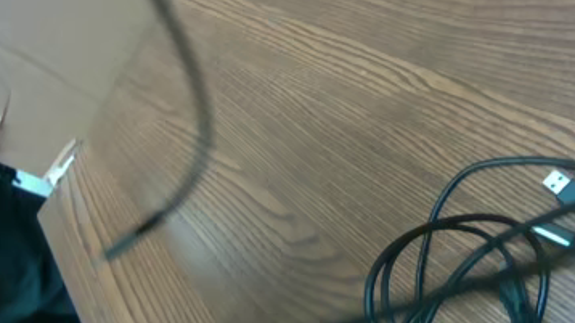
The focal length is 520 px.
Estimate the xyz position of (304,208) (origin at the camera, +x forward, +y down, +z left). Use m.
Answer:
(0.453, 0.041, -0.015)

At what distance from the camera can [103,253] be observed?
64.7cm

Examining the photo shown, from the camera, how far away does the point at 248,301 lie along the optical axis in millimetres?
452

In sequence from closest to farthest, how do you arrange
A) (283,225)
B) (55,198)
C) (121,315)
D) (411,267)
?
(411,267) < (283,225) < (121,315) < (55,198)

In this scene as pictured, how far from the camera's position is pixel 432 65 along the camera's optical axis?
423 mm

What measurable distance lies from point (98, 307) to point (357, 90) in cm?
39.1

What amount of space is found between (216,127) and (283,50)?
0.114 m

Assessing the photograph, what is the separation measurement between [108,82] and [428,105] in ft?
1.836

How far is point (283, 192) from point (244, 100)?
14.3 cm

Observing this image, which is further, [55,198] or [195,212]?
[55,198]

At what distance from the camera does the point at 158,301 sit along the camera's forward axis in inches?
21.17

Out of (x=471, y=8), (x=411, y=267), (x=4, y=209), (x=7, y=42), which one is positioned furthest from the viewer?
(x=4, y=209)

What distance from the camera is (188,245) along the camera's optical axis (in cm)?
54.0

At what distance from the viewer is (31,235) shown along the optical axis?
38.33 inches

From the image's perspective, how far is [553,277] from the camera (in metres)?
0.296

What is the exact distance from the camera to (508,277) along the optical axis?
1.028ft

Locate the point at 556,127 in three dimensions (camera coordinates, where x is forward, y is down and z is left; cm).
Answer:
(33.3, -2.2, -17.6)

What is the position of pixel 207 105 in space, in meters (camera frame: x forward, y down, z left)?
(0.623, -0.065, 0.092)

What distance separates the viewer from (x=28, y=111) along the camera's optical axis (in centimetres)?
77.2

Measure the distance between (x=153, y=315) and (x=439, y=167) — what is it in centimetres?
33.0

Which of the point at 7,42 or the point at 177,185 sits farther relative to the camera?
the point at 7,42

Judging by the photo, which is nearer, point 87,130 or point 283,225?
point 283,225

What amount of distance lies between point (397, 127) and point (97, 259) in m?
0.426
